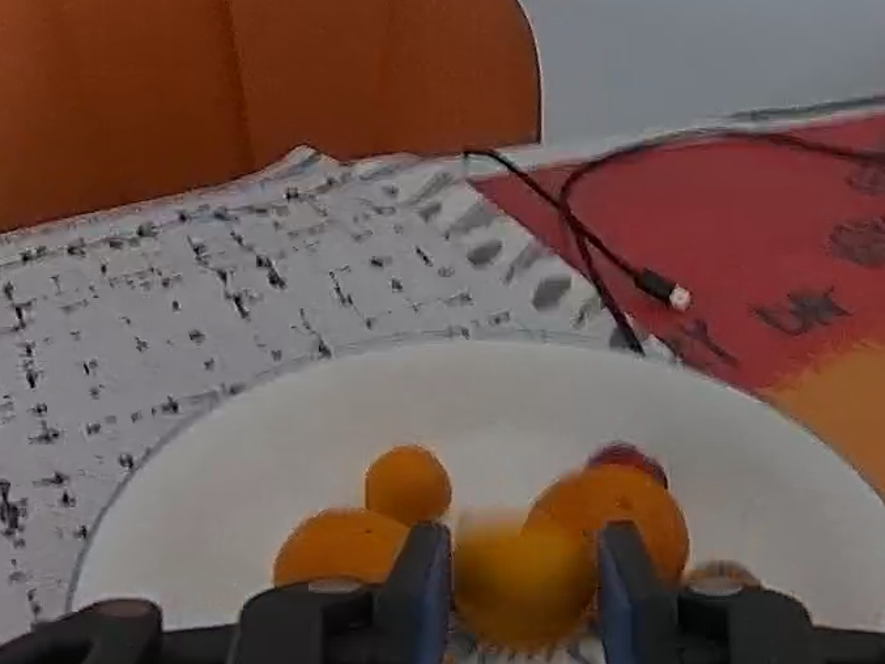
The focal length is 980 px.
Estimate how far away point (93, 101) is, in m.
0.611
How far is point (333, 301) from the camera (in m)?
0.387
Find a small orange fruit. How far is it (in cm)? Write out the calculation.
Pixel: (411, 488)
Edge pixels: (369, 468), (449, 499)
Size in pixels = sqrt((449 - 369)^2 + (499 - 468)^2) = 86 px
Real size: about 2.4 cm
Distance = focal length * real size / size in pixels = 980 * 2.4 / 86 = 27.3 cm
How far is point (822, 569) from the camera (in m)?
0.238
